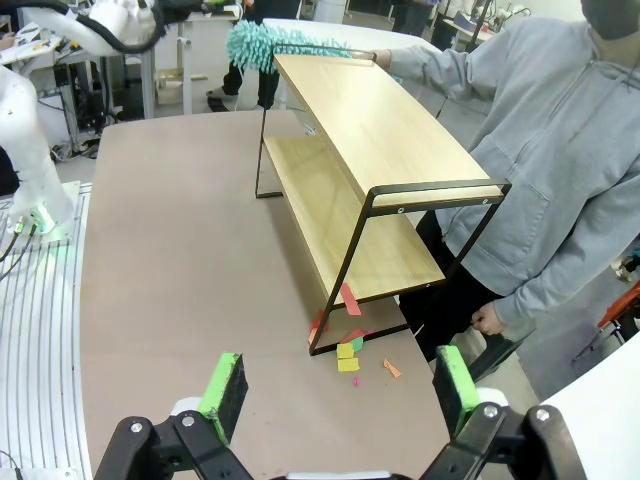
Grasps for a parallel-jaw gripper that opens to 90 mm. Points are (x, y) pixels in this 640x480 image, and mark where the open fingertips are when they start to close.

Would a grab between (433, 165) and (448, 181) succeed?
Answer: No

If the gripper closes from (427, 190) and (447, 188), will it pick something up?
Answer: No

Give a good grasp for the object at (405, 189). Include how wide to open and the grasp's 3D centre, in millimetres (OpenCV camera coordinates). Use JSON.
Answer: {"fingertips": [[430, 180], [445, 198]], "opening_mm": 29, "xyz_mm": [132, -65, 380]}

